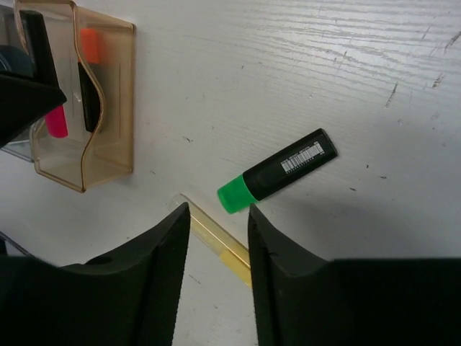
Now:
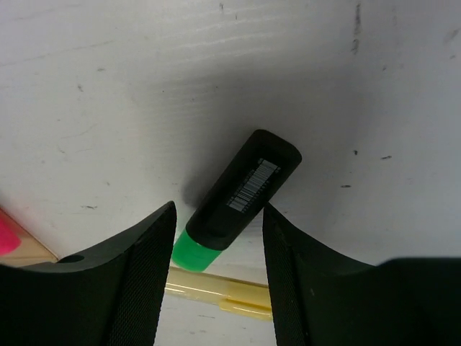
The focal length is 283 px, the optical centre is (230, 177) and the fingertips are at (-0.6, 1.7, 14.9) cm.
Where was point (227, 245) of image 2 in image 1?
[263, 197]
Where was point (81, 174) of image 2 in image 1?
[201, 115]
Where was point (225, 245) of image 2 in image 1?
[262, 196]
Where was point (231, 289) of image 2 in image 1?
[234, 245]
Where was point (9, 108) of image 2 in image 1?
[196, 61]
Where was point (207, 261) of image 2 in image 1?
[244, 204]
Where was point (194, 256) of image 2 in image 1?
[237, 197]
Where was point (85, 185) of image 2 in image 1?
[198, 123]
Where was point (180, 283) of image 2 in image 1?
[203, 224]
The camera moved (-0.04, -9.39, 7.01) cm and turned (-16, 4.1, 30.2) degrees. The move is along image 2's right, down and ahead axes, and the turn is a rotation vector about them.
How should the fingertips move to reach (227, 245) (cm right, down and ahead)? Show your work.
Match in image 1: (263, 197)
Lens distortion: small
Without the rotation = (263, 197) rotated by (16, -4.1, -30.2) degrees = (229, 106)
Parallax in y = 106 - 245 = -139 px
Pixels from centre = 106 - 177 = -71 px
Depth = (focal length * move down - pixels from centre * move ahead) / parallax = (283 * (-9.39) - (-71) * 7.01) / (-139) = (-2657.37 - (-497.71)) / (-139) = -2159.66 / (-139) = 15.5 cm
Right of the camera = (x - centre x) * depth / focal length = (227 - 230) * 15.5 / 283 = -0.2 cm
Down from the camera = (y - centre y) * depth / focal length = (245 - 177) * 15.5 / 283 = 3.7 cm
From the fingertips = (right, down, depth) - fingertips = (-0.2, 3.7, 15.5) - (-0.6, 1.7, 14.9) = (0.4, 2.0, 0.6) cm
Between the fingers? maybe
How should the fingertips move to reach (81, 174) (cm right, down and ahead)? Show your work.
Match in image 1: (201, 115)
Lens distortion: small
Without the rotation = (201, 115) rotated by (16, -4.1, -30.2) degrees = (125, 59)
Parallax in y = 59 - 174 = -115 px
Pixels from centre = 59 - 177 = -118 px
Depth = (focal length * move down - pixels from centre * move ahead) / parallax = (283 * (-9.39) - (-118) * 7.01) / (-115) = (-2657.37 - (-827.18)) / (-115) = -1830.19 / (-115) = 15.9 cm
Right of the camera = (x - centre x) * depth / focal length = (81 - 230) * 15.9 / 283 = -8.4 cm
Down from the camera = (y - centre y) * depth / focal length = (174 - 177) * 15.9 / 283 = -0.2 cm
From the fingertips = (right, down, depth) - fingertips = (-8.4, -0.2, 15.9) - (-0.6, 1.7, 14.9) = (-7.8, -1.9, 1.0) cm
Between the fingers? no
